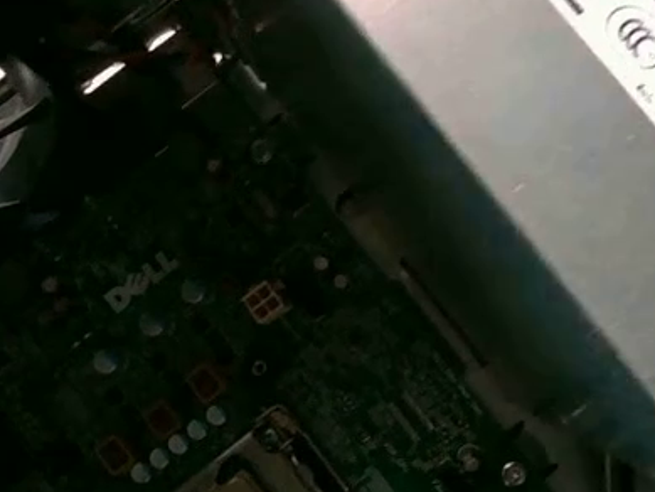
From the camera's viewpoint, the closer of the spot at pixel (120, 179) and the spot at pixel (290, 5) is the spot at pixel (290, 5).
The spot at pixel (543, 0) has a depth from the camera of 7.6 cm.
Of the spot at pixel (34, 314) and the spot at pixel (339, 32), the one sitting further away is the spot at pixel (34, 314).
